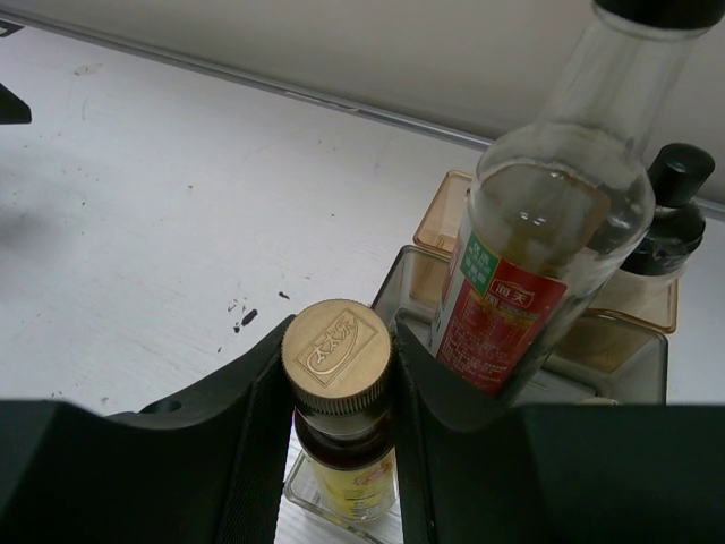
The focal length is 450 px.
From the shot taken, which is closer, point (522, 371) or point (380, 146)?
point (522, 371)

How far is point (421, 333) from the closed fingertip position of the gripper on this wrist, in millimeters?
179

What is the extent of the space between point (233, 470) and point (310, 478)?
0.200 m

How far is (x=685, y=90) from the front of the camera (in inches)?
15.10

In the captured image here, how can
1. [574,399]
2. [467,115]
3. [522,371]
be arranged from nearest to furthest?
[522,371]
[574,399]
[467,115]

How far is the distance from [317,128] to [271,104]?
0.227ft

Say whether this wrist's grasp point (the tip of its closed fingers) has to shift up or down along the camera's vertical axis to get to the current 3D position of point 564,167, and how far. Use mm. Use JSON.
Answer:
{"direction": "up", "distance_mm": 53}

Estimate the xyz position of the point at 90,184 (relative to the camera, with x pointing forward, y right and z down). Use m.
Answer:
(0.405, -0.251, -0.087)

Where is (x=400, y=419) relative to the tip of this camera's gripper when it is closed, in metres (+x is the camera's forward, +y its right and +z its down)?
(-0.043, 0.015, 0.017)

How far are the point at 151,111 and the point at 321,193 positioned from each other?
22.8 centimetres

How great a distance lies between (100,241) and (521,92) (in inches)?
16.32

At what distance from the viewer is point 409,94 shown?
496 millimetres

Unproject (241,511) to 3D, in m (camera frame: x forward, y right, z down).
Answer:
(0.080, -0.022, 0.042)

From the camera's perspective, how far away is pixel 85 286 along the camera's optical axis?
33.7 cm

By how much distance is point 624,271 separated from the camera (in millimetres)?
244

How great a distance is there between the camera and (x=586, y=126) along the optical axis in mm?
138

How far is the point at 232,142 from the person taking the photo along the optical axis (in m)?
0.446

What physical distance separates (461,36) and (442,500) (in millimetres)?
458

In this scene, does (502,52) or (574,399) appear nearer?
(574,399)

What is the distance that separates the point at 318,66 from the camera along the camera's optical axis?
0.516 m

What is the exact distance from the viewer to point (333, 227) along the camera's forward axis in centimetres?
38.0

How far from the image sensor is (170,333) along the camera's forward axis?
0.314 m

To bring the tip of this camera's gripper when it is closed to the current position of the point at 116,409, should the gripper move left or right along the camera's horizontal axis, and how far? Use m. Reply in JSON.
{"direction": "left", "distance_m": 0.151}

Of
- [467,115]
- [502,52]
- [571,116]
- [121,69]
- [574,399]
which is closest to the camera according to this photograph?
[571,116]

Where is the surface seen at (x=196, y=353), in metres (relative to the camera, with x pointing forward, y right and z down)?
(0.306, -0.115, 0.051)

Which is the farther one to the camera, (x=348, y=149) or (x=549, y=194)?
(x=348, y=149)

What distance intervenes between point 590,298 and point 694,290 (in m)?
0.245
